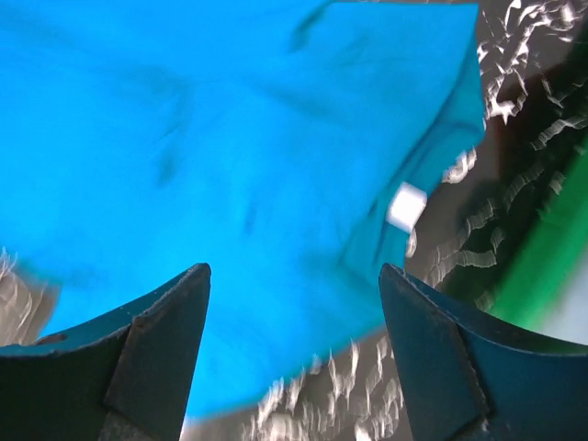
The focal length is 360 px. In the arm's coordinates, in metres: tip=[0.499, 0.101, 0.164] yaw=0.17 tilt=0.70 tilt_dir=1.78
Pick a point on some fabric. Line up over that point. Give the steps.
Fabric: at (242, 137)
Spot straight below the gripper: (302, 216)
Error right in the picture ≈ -0.048 m
Error up in the picture ≈ 0.065 m
Picture right, in the arm's axes = (cos(yaw), sin(yaw)) = (cos(0.17), sin(0.17)) = (0.986, 0.169)
Picture up, in the arm's axes = (-sin(yaw), cos(yaw)) = (-0.169, 0.986)
Move = error right × picture right + error up × picture up = -0.048 × (0.986, 0.169) + 0.065 × (-0.169, 0.986) = (-0.058, 0.056) m
Goal = tip + move = (0.499, 0.101) + (-0.058, 0.056) = (0.441, 0.157) m
Distance to move = √((-0.058)² + 0.056²) = 0.081 m
Lined up already (within 0.02 m)? 0.081 ≥ 0.02, so no
